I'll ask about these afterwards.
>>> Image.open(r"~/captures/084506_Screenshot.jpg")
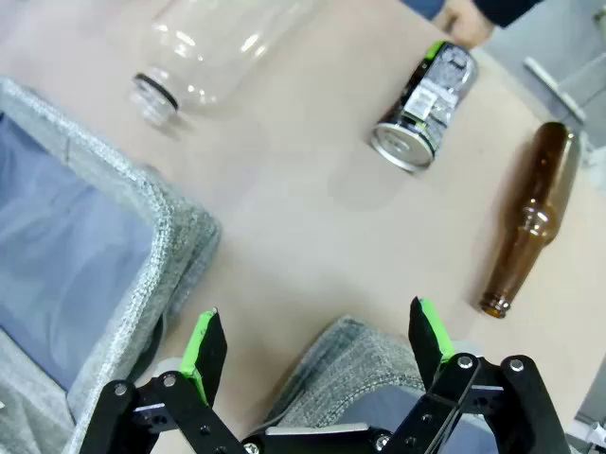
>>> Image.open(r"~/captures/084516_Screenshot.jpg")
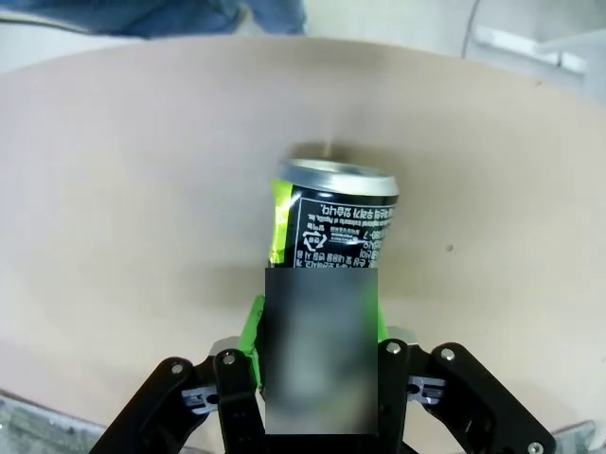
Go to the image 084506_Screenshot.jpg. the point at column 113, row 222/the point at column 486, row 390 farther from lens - the point at column 113, row 222
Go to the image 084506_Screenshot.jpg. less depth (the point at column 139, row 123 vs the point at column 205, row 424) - the point at column 205, row 424
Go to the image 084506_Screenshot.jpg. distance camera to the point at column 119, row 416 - 8.1 centimeters
